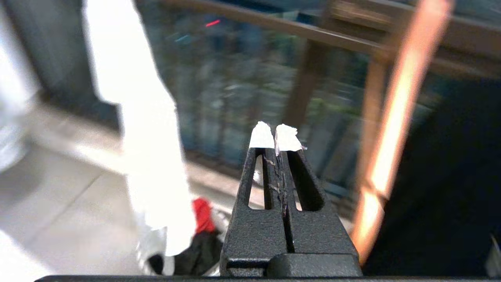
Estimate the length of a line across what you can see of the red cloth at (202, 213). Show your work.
Physical size: about 13.7 cm
Opposite edges: (201, 198), (205, 231)
Size in pixels = sqrt((205 - 201)^2 + (231 - 198)^2) = 33 px
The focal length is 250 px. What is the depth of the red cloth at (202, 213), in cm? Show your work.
Distance from the camera = focal length * physical size / size in pixels = 250 * 13.7 / 33 = 103.8 cm
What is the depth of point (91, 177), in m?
1.487
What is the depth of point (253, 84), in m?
0.972
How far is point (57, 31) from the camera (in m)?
1.145
